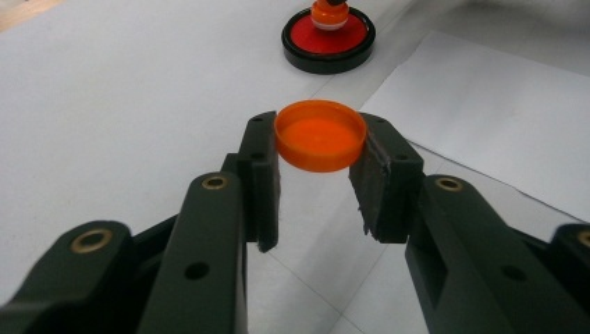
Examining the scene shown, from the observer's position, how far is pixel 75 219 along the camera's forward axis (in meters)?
0.164

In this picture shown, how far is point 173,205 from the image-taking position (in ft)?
0.539

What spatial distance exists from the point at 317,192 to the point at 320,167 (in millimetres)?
66

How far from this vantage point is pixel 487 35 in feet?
0.728

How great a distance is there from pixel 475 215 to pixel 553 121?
158 mm

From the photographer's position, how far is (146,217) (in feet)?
0.529

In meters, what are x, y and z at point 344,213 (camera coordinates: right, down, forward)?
(0.026, 0.024, 0.154)

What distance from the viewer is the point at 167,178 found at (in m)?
0.174

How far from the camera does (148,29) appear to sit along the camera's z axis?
264mm

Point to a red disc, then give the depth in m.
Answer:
(330, 36), 0.216 m

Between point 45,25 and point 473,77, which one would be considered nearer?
point 473,77

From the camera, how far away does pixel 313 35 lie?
218 millimetres

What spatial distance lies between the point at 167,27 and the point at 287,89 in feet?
0.456

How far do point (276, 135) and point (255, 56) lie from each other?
0.151 m

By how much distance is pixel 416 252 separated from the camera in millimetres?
80

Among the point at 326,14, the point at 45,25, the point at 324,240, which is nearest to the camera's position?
the point at 324,240

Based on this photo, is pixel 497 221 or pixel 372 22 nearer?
pixel 497 221

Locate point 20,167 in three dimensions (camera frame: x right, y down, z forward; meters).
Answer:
(-0.171, 0.001, 0.187)
